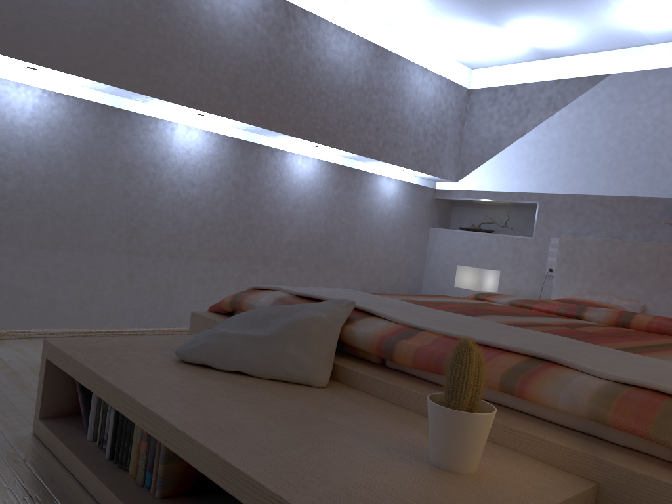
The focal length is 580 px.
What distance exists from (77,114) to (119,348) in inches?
70.6

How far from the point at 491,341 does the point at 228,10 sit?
2.67m

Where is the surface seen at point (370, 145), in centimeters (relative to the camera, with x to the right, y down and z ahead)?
(26, -80, 438)

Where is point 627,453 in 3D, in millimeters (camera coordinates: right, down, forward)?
(644, 444, 1285)

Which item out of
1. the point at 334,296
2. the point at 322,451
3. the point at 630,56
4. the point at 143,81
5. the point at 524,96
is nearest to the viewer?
the point at 322,451

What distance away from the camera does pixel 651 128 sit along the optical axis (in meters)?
4.05

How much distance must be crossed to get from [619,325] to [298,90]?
7.90ft

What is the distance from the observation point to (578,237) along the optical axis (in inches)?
167

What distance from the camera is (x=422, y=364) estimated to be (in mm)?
1672

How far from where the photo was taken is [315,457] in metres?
1.16

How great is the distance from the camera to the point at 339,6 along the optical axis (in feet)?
13.2

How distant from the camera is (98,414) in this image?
172cm

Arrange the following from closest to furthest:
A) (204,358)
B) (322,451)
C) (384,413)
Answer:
(322,451)
(384,413)
(204,358)

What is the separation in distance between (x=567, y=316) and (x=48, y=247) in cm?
284

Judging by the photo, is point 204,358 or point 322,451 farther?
point 204,358

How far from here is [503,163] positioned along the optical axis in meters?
4.86

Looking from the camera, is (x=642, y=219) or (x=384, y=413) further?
(x=642, y=219)

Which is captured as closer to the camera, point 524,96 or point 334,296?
point 334,296

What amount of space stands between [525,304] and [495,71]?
2.44 metres

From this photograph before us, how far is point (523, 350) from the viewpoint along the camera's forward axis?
1598mm

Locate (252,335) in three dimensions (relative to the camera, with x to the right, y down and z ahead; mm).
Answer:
(-253, 253, 1771)

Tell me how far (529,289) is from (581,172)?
971 mm

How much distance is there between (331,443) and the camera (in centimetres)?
125
